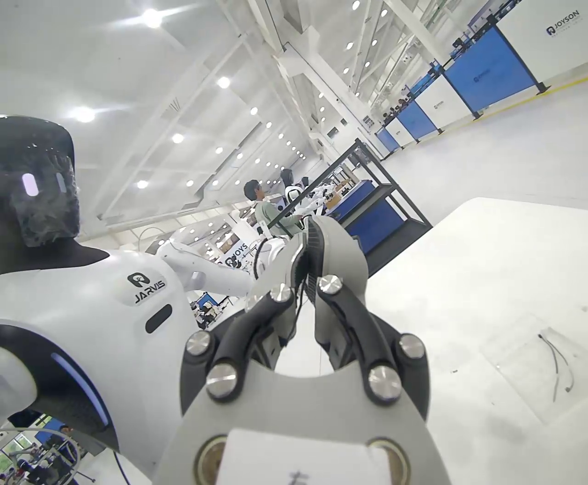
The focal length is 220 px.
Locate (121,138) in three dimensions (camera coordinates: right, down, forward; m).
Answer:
(-2.952, -1.570, 3.465)

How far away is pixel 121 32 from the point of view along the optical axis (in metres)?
2.361

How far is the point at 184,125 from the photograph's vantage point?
428.8 cm

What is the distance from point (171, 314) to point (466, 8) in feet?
20.605

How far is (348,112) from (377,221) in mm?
3765

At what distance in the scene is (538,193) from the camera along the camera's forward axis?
4.745 feet

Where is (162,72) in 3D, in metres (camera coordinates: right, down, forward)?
(-2.040, -2.417, 3.114)

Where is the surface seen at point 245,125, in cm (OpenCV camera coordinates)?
(-134.1, -276.8, 561.3)

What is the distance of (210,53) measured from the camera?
3.368m

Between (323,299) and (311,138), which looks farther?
(311,138)

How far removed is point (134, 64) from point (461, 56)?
461.5cm

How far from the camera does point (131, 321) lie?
34.5 cm

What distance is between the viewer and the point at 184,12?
2.650 m

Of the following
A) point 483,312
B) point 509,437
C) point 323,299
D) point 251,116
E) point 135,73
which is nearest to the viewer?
point 323,299

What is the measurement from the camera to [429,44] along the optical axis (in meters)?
3.441

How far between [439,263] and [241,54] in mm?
4934

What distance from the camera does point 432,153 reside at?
13.167ft

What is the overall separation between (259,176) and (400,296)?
6.463m

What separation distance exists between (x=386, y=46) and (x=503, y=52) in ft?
12.538

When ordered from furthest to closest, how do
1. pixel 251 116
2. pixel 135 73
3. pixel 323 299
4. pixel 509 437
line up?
pixel 251 116 > pixel 135 73 > pixel 509 437 > pixel 323 299

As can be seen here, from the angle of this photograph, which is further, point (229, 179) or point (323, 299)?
point (229, 179)

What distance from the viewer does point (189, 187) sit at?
5.938m
